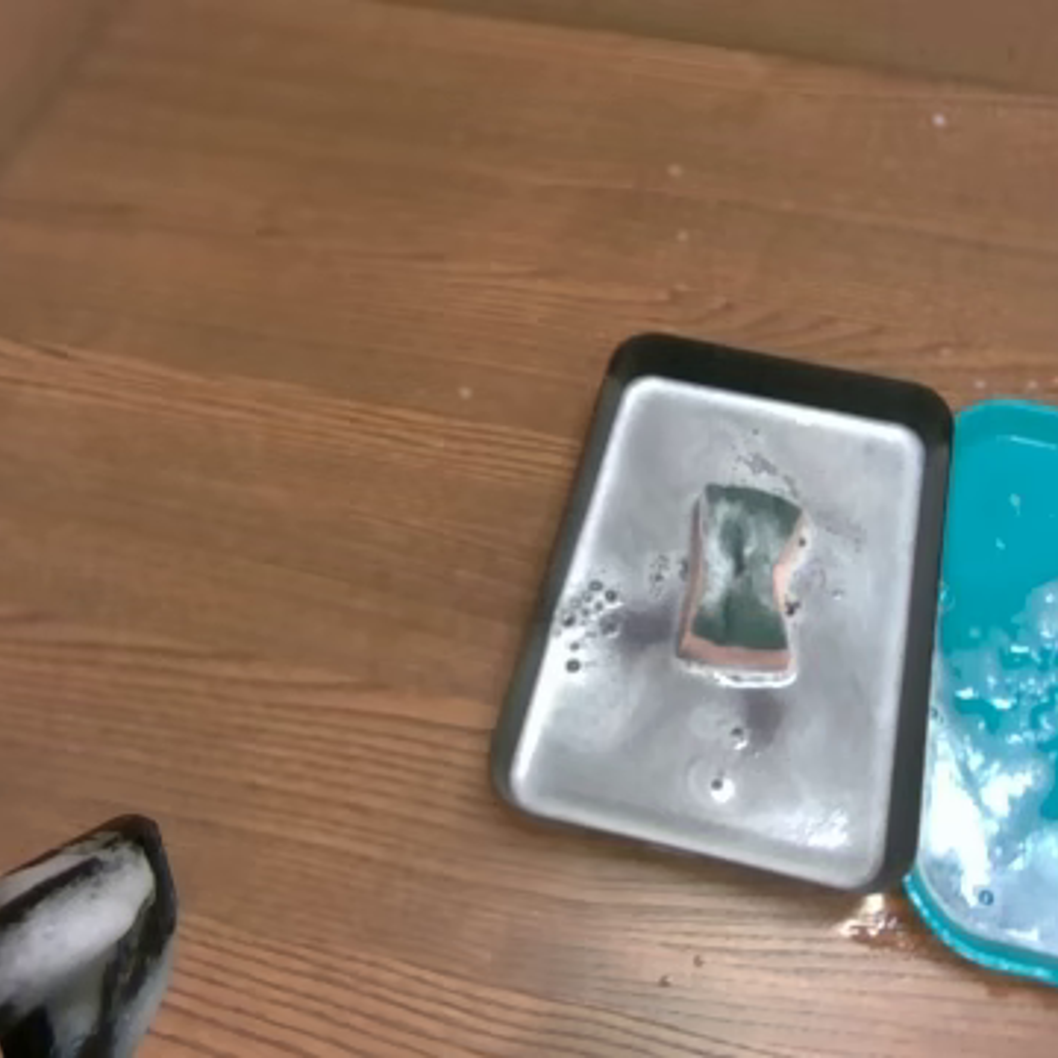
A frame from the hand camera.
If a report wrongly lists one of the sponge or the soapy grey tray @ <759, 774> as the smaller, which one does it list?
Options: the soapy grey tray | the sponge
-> the soapy grey tray
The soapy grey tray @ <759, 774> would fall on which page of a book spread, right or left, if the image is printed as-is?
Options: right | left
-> right
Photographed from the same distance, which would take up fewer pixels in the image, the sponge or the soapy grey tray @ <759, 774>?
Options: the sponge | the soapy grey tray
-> the sponge
